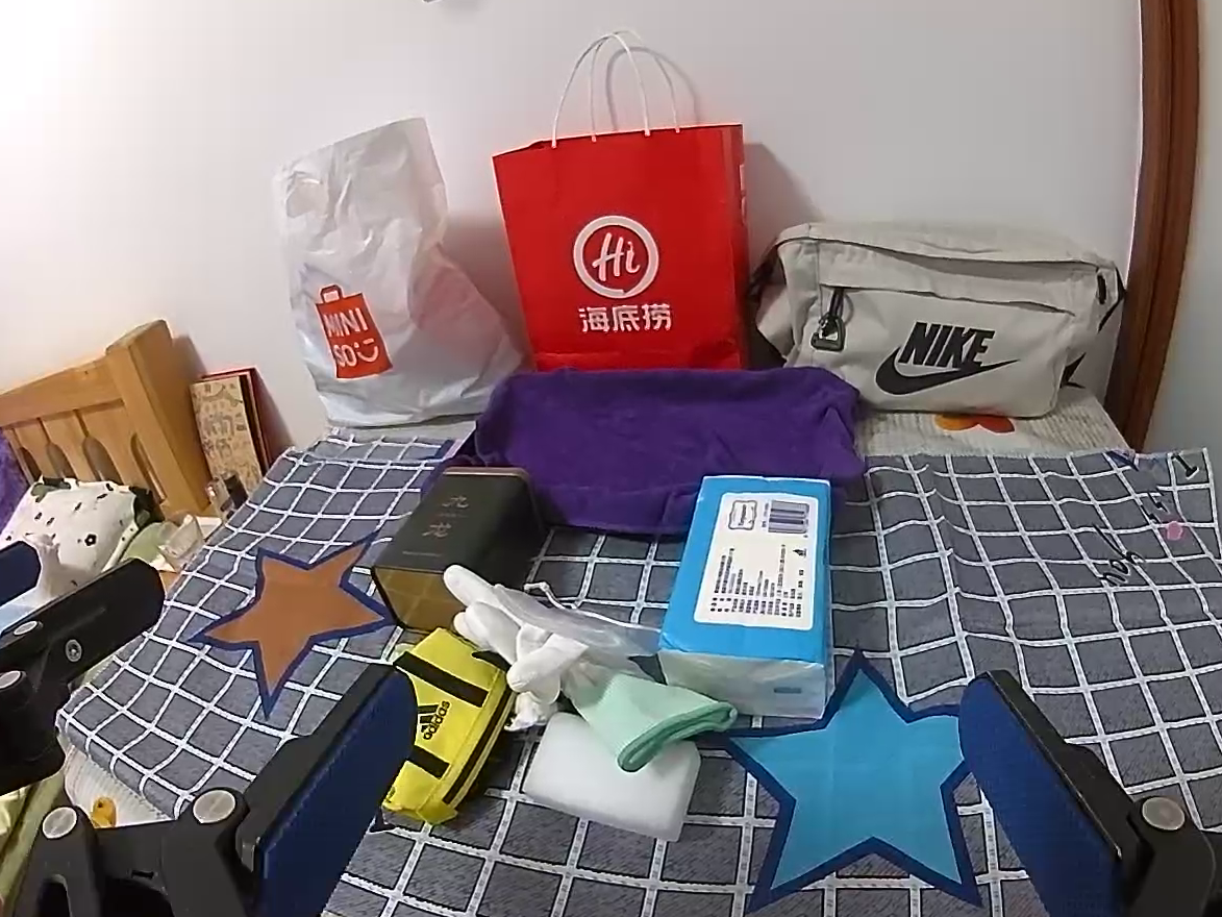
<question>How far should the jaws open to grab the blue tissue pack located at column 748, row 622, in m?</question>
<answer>roughly 0.089 m</answer>
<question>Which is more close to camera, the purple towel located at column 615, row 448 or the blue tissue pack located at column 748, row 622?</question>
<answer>the blue tissue pack</answer>
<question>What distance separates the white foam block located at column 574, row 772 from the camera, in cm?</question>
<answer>roughly 29.5 cm</answer>
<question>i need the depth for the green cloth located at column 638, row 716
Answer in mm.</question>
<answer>roughly 296 mm</answer>
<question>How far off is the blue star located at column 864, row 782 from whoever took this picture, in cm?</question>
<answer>roughly 30.3 cm</answer>
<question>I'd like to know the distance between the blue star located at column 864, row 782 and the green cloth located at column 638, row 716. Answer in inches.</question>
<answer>roughly 4.9 in</answer>
